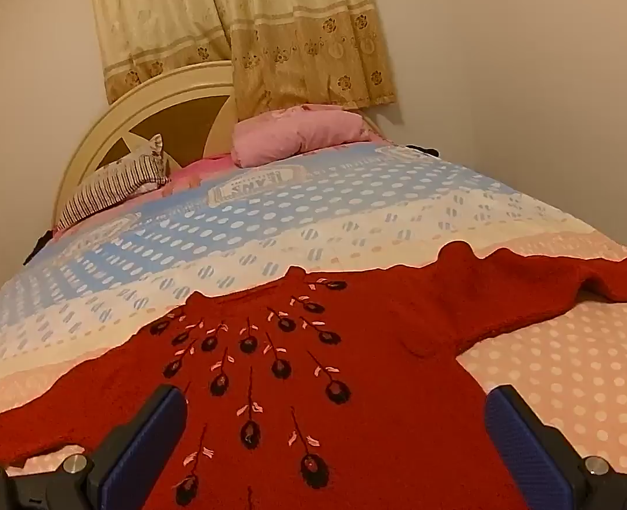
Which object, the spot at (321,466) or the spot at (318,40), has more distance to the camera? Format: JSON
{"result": "spot at (318,40)"}
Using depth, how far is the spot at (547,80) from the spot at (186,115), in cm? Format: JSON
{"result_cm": 170.4}
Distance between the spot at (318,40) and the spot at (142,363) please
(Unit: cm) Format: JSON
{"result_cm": 174.1}
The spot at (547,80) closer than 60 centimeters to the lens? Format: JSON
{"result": false}
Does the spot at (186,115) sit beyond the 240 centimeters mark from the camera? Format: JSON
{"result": false}
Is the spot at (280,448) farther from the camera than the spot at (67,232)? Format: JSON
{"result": false}
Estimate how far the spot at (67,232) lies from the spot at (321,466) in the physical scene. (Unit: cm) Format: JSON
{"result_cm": 160.4}
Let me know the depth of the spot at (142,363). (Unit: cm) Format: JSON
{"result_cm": 38.6}
